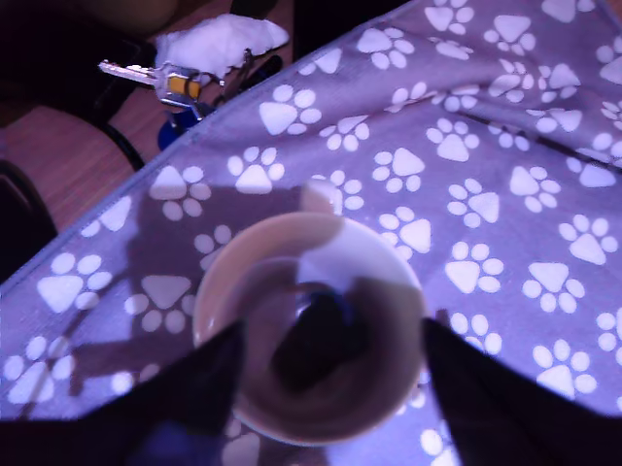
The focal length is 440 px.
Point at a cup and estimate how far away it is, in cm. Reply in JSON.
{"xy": [293, 252], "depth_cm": 18.9}
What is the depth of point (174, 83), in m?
0.271
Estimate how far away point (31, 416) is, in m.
0.195
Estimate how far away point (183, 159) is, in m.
0.237
